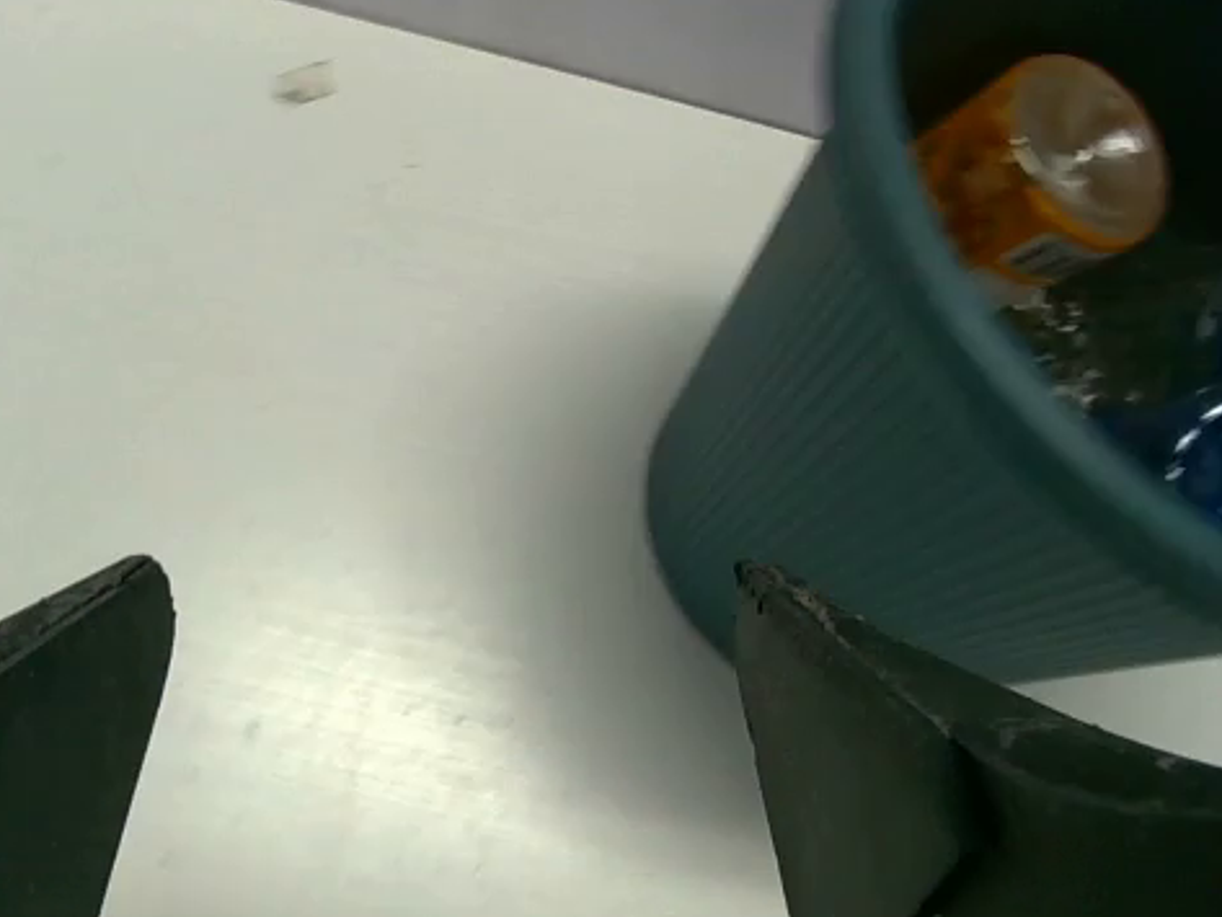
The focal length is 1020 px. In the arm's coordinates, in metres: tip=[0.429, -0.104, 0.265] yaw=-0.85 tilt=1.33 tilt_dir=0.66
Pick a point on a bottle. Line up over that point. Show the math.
Bottle: at (1047, 174)
Spot straight below the gripper: (335, 797)
Error right in the picture ≈ 0.182 m
Error up in the picture ≈ 0.153 m
Picture right, in the arm's axes = (cos(yaw), sin(yaw)) = (cos(-0.85), sin(-0.85)) = (0.660, -0.751)
Picture up, in the arm's axes = (-sin(yaw), cos(yaw)) = (0.751, 0.660)
Move = error right × picture right + error up × picture up = 0.182 × (0.660, -0.751) + 0.153 × (0.751, 0.660) = (0.235, -0.036) m
Target = tip + move = (0.429, -0.104) + (0.235, -0.036) = (0.664, -0.140) m
Distance to move = √(0.235² + (-0.036)²) = 0.238 m
Lined up already (within 0.02 m)? 0.238 ≥ 0.02, so no
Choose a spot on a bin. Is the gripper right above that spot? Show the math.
Bin: at (861, 435)
Spot straight below the gripper: (335, 797)
Error right in the picture ≈ 0.113 m
Error up in the picture ≈ 0.067 m
Picture right, in the arm's axes = (cos(yaw), sin(yaw)) = (cos(-0.85), sin(-0.85)) = (0.660, -0.751)
Picture up, in the arm's axes = (-sin(yaw), cos(yaw)) = (0.751, 0.660)
Move = error right × picture right + error up × picture up = 0.113 × (0.660, -0.751) + 0.067 × (0.751, 0.660) = (0.125, -0.041) m
Target = tip + move = (0.429, -0.104) + (0.125, -0.041) = (0.554, -0.145) m
Distance to move = √(0.125² + (-0.041)²) = 0.132 m
Lined up (within 0.02 m)? 0.132 ≥ 0.02, so no
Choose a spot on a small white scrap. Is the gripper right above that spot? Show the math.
Small white scrap: at (311, 83)
Spot straight below the gripper: (335, 797)
Error right in the picture ≈ -0.034 m
Error up in the picture ≈ 0.331 m
Picture right, in the arm's axes = (cos(yaw), sin(yaw)) = (cos(-0.85), sin(-0.85)) = (0.660, -0.751)
Picture up, in the arm's axes = (-sin(yaw), cos(yaw)) = (0.751, 0.660)
Move = error right × picture right + error up × picture up = -0.034 × (0.660, -0.751) + 0.331 × (0.751, 0.660) = (0.226, 0.244) m
Target = tip + move = (0.429, -0.104) + (0.226, 0.244) = (0.655, 0.140) m
Distance to move = √(0.226² + 0.244²) = 0.333 m
Lined up (within 0.02 m)? 0.333 ≥ 0.02, so no
